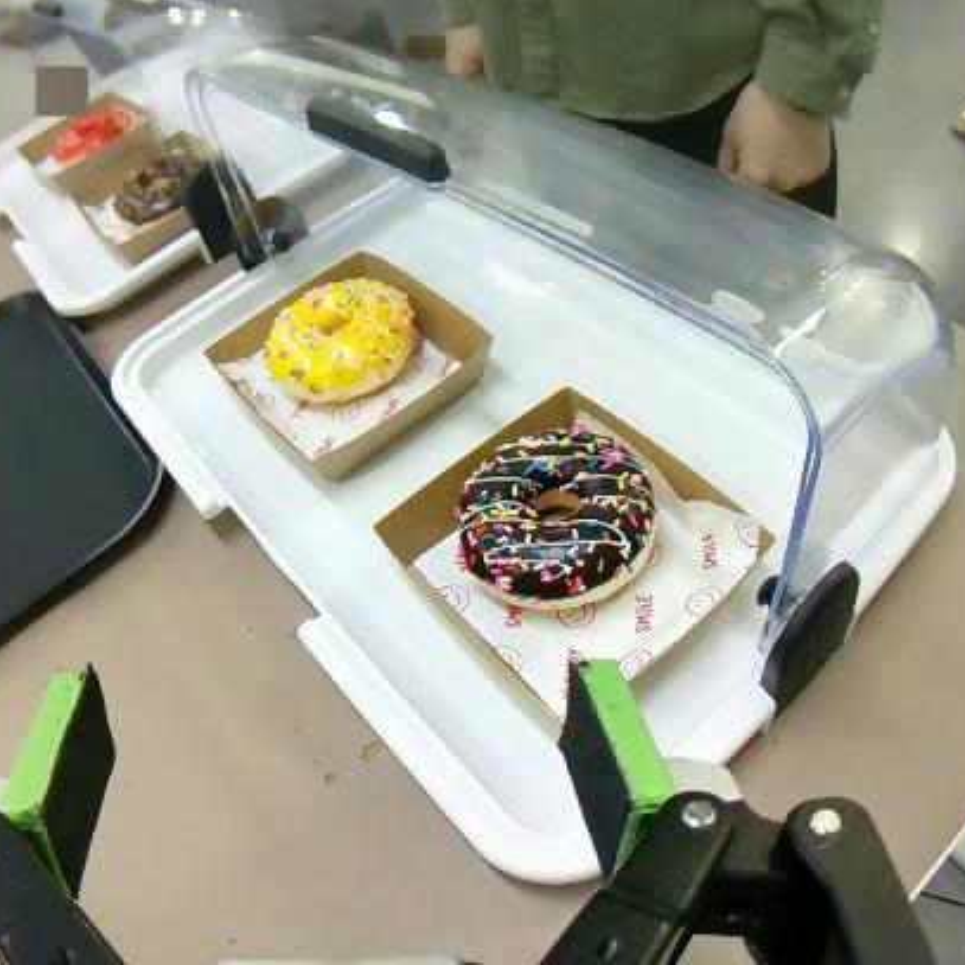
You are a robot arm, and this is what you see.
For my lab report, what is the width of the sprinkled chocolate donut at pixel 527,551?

3.5 inches.

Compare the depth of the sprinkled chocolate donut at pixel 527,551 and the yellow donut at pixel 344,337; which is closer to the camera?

The sprinkled chocolate donut.

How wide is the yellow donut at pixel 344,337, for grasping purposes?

3.6 inches.

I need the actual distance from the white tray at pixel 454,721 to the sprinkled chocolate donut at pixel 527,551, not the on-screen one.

3.3 inches.

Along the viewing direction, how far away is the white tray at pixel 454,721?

14.3 inches.

